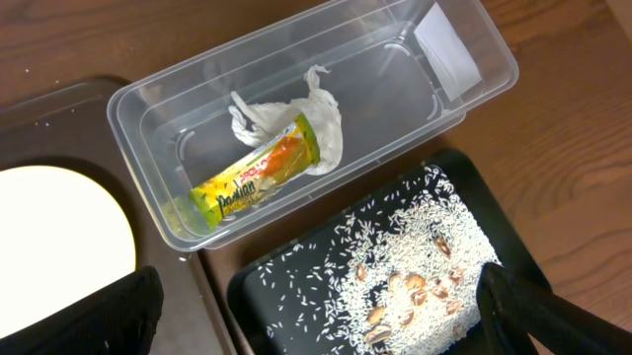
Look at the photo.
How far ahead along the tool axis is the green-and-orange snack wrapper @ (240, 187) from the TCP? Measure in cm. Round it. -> 20 cm
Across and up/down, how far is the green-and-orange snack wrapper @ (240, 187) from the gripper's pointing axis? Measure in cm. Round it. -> left by 7 cm and down by 7 cm
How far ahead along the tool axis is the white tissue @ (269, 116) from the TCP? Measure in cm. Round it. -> 24 cm
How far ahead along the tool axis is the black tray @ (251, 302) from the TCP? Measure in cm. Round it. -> 16 cm
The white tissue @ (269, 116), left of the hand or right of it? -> left
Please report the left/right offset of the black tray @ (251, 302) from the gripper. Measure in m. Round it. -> left by 0.06 m
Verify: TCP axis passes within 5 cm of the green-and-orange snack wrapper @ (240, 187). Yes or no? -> no
